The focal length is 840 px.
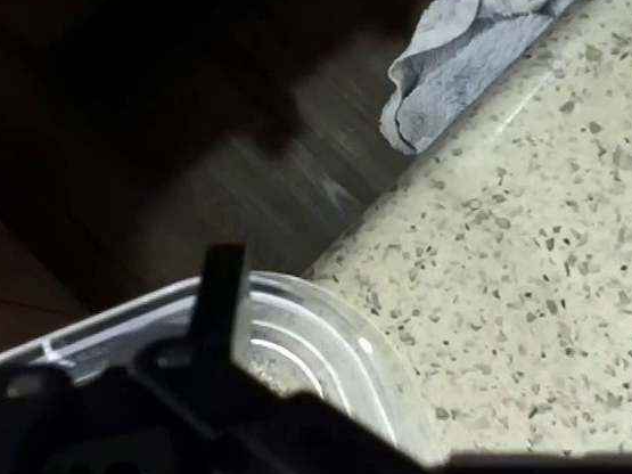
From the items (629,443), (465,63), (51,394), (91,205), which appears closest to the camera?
(51,394)

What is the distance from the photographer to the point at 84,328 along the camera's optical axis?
0.211 m

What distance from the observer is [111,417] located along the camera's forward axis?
11.3 centimetres

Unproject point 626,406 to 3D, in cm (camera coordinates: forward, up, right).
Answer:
(26.3, -5.3, 9.7)

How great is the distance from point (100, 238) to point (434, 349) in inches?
35.00

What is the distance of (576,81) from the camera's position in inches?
11.00

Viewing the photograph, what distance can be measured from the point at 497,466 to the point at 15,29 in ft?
3.803

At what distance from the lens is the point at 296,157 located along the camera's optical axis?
112.8cm

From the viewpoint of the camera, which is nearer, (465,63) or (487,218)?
(487,218)

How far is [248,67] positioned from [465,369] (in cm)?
93.5

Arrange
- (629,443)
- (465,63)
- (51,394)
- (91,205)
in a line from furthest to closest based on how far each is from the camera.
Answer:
(91,205) → (465,63) → (629,443) → (51,394)

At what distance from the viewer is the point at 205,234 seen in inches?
43.46

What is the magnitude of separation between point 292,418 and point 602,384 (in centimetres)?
19.4

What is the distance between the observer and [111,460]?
0.374 feet

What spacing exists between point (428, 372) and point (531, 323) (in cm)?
3.6

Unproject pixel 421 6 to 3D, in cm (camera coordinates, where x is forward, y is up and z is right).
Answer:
(116.9, 32.7, 15.0)

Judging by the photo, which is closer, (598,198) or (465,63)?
(598,198)

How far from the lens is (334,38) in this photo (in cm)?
115.8

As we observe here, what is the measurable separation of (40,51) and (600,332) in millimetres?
1017

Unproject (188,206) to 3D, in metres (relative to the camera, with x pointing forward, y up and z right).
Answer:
(1.109, 0.041, -0.169)

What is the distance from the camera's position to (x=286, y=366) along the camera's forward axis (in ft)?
0.853

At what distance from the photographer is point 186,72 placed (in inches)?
44.89

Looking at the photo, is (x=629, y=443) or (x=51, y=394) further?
(x=629, y=443)
